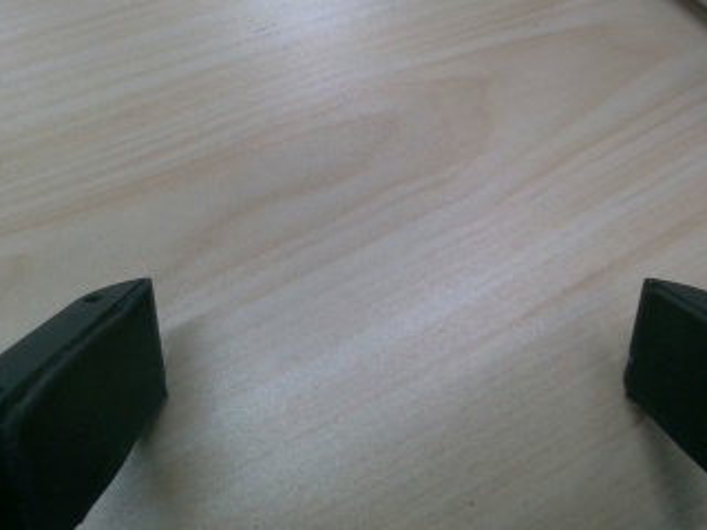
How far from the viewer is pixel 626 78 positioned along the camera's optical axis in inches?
5.43

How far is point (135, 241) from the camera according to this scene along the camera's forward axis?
11.0 centimetres

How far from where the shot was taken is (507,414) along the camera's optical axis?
0.094 metres

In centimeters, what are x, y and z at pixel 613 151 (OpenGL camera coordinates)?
(6.7, 3.0, -12.5)

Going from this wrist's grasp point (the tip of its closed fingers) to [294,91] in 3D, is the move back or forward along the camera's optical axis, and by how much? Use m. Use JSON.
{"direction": "forward", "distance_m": 0.019}

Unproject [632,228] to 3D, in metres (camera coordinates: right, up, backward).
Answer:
(0.066, 0.009, -0.115)

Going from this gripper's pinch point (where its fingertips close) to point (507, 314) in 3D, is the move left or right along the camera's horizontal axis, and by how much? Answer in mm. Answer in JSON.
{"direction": "right", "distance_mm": 26}

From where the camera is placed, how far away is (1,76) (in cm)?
13.5

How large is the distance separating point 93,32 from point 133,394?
12.3 cm

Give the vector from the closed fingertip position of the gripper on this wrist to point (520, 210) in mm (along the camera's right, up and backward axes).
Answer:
(33, 21, -3)

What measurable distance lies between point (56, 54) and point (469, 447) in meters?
0.154

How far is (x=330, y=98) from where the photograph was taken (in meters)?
0.132

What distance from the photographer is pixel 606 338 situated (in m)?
0.102

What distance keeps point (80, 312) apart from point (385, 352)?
5.7cm

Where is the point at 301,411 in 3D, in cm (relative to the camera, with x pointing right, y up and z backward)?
(-1.0, -2.9, -9.3)

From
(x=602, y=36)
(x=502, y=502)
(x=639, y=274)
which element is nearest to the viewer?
(x=502, y=502)

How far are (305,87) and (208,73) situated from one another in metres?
0.028

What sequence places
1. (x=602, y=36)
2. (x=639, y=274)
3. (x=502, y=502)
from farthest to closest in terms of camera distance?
(x=602, y=36), (x=639, y=274), (x=502, y=502)

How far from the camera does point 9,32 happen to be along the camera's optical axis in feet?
0.471

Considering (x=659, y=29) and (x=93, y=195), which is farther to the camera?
(x=659, y=29)

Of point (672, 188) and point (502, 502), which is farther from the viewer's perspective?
point (672, 188)

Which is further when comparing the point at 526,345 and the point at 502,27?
the point at 502,27

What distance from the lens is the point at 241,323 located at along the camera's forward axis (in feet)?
0.333

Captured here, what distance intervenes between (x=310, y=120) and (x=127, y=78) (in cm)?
5.6

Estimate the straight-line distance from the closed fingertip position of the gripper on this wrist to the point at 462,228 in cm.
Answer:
2.4

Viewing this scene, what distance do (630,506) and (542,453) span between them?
0.017 meters

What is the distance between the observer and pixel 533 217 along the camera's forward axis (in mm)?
116
